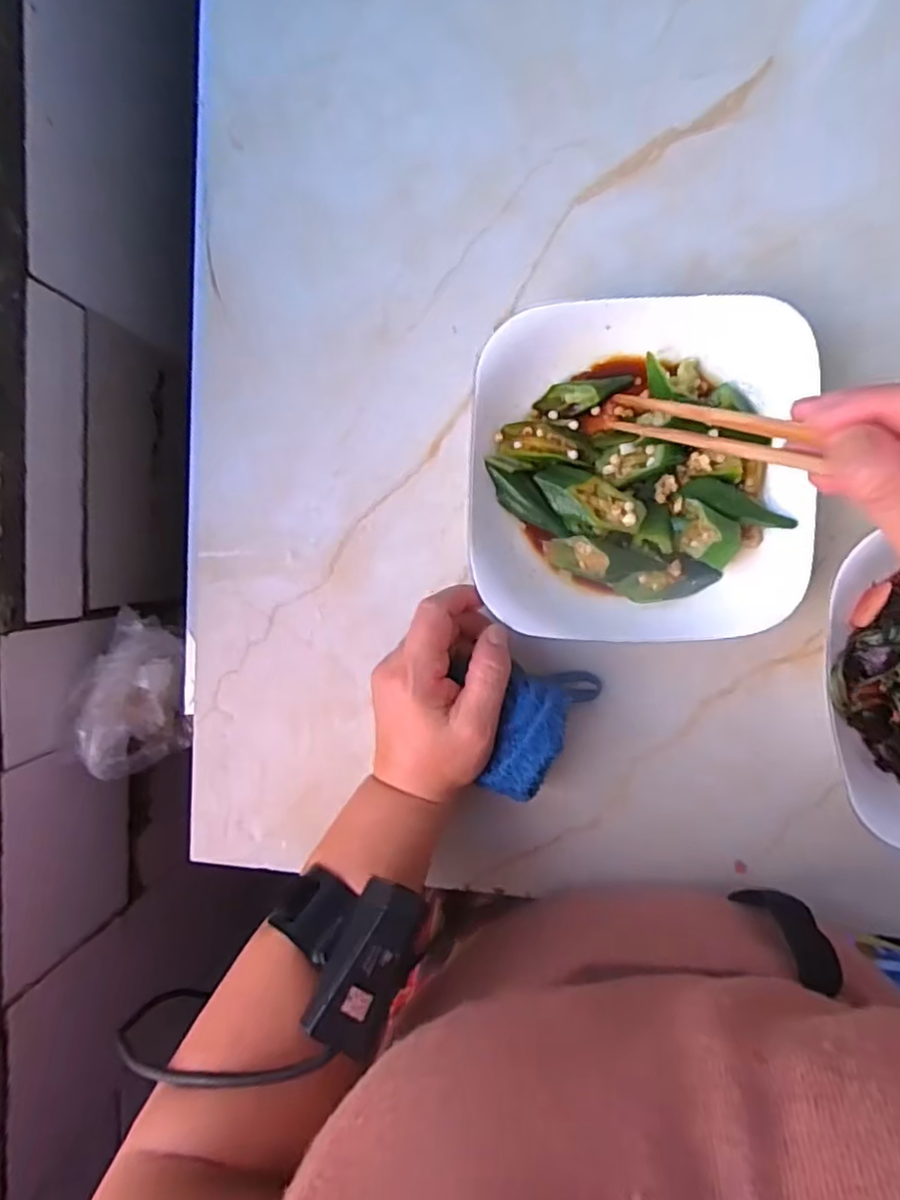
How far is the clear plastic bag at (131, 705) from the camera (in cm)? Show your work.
Opposite edges: (129, 608), (129, 776)
Real size ≈ 11.2 cm
Size in the image = 776 - 608 = 168 px
Focal length ≈ 650 px
Depth = focal length × real size / size in the image = 650 × 11.2 / 168 = 43.3 cm
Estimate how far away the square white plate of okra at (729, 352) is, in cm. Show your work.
Opposite edges: (467, 492), (817, 492)
Real size ≈ 19.2 cm
Size in the image = 817 - 467 = 350 px
Depth = focal length × real size / size in the image = 650 × 19.2 / 350 = 35.7 cm
